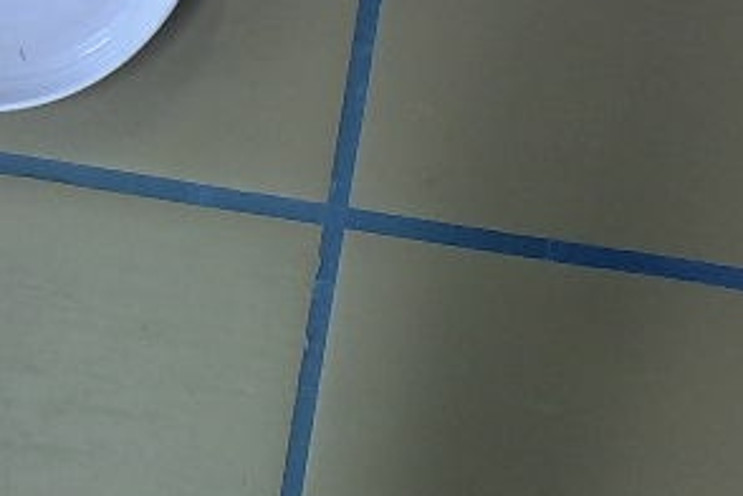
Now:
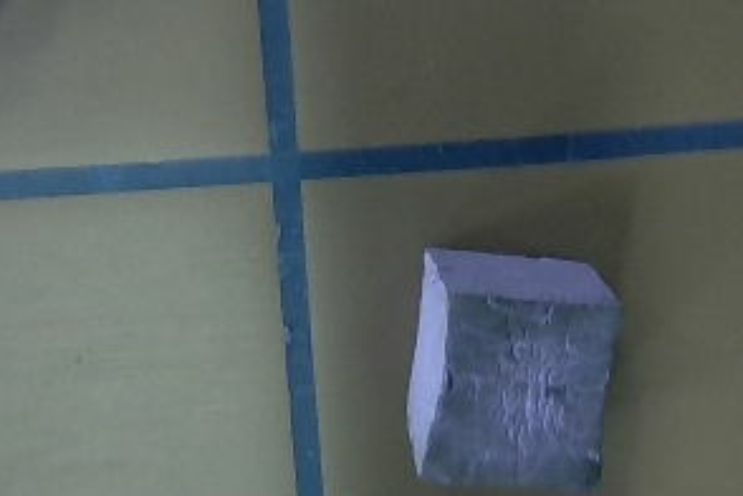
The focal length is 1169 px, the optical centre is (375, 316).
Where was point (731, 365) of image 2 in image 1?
[639, 445]
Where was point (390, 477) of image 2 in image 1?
[360, 475]
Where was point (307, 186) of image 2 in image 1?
[348, 234]
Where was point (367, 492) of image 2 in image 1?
[338, 483]
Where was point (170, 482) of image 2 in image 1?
[188, 439]
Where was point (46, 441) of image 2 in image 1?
[102, 385]
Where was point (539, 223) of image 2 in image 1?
[514, 301]
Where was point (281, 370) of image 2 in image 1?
[295, 370]
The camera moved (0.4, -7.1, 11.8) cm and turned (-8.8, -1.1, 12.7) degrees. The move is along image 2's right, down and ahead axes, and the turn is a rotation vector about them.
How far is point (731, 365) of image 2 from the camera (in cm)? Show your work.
Match in image 1: (639, 445)
Lens distortion: small
Without the rotation = (639, 445) rotated by (8.8, 1.1, -12.7) degrees = (664, 203)
Shift in y = 203 − 365 = -162 px
Pixels from centre = 203 − 316 = -113 px
Depth = (focal length × move down − pixels from centre × move ahead) / shift = (1169 × (-7.1) − (-113) × 11.8) / (-162) = (-8299.9 − (-1333.4)) / (-162) = -6966.5 / (-162) = 43.0 cm
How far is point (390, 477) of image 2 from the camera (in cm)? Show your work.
Match in image 1: (360, 475)
Lens distortion: small
Without the rotation = (360, 475) rotated by (8.8, 1.1, -12.7) degrees = (398, 293)
Shift in y = 293 − 477 = -184 px
Pixels from centre = 293 − 316 = -23 px
Depth = (focal length × move down − pixels from centre × move ahead) / shift = (1169 × (-7.1) − (-23) × 11.8) / (-184) = (-8299.9 − (-271.4)) / (-184) = -8028.5 / (-184) = 43.6 cm
